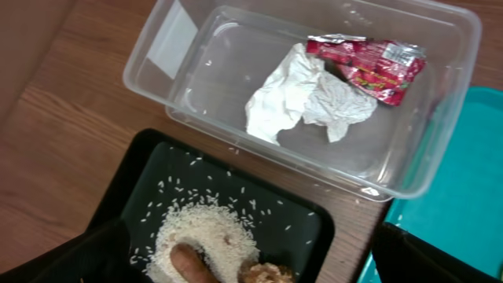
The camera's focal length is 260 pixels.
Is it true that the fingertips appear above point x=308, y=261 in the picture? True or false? true
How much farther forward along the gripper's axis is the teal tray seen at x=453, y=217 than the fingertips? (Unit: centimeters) 14.9cm
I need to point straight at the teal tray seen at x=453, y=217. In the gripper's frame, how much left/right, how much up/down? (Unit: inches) right by 9.0in / down by 5.1in
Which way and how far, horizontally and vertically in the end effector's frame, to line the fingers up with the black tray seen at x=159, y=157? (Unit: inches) left by 5.1in / down by 4.2in
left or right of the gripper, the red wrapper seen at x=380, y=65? right
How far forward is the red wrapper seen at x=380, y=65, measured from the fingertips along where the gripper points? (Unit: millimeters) 247mm
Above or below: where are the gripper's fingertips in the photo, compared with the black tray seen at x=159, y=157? below
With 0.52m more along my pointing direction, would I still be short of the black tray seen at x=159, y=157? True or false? false
